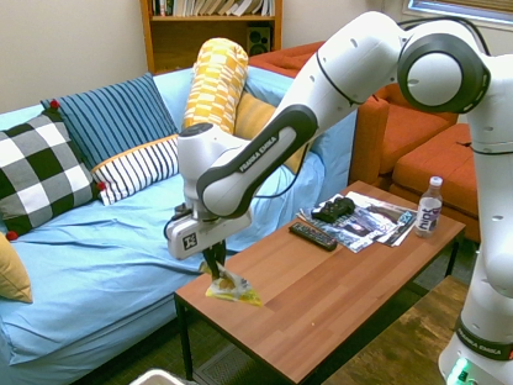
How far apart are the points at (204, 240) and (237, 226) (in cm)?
8.8
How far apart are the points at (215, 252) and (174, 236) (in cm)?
12.4
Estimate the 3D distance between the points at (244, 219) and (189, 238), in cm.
14.2
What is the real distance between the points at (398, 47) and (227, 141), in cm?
34.5
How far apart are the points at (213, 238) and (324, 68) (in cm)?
43.9
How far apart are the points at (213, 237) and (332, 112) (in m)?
0.387
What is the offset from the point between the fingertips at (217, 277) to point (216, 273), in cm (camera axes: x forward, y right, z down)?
-2.2, 0.0, -1.0
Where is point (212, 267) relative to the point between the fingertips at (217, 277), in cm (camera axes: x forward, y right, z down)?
-3.7, -0.7, -2.5
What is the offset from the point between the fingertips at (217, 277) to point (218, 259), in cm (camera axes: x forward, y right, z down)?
-3.3, 0.6, -4.1
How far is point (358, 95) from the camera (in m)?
0.754
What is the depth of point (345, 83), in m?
0.736
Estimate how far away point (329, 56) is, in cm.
73.4
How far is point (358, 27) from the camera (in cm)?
71.2
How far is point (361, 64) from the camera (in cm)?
71.8
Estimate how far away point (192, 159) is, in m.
0.906
